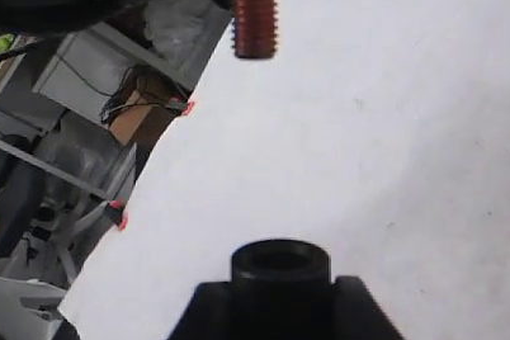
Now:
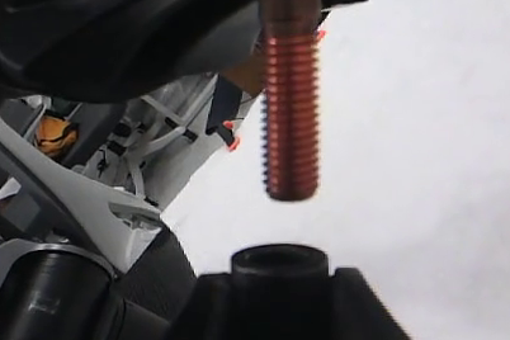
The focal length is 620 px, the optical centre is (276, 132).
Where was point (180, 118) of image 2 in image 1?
[105, 192]
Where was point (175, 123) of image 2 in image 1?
[100, 198]
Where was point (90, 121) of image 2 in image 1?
[10, 208]
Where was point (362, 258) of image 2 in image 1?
hidden
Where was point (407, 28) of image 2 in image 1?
[258, 93]
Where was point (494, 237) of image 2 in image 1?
hidden
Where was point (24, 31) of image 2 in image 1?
moved
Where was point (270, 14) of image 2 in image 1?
moved
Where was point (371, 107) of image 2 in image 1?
[232, 172]
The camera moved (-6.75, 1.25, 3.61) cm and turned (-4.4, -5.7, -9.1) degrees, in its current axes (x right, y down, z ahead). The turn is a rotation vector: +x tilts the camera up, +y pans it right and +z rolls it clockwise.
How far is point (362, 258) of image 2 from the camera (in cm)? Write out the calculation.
Match in image 1: hidden, so can't triangulate
Depth by eye ≈ 43.2 cm
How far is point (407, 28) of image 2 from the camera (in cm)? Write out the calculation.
Match in image 1: (258, 93)
Lens distortion: small
Corrected for the turn = (258, 93) rotated by (4.4, 5.7, 9.1) degrees = (330, 47)
Shift in x = 330 - 407 = -77 px
Pixels from centre = 330 - 276 = 54 px
Depth = (focal length · move right - pixels from centre · move ahead) / shift = (620 · (-6.75) - 54 · 3.61) / (-77) = (-4185 - 194.94) / (-77) = -4379.94 / (-77) = 56.9 cm
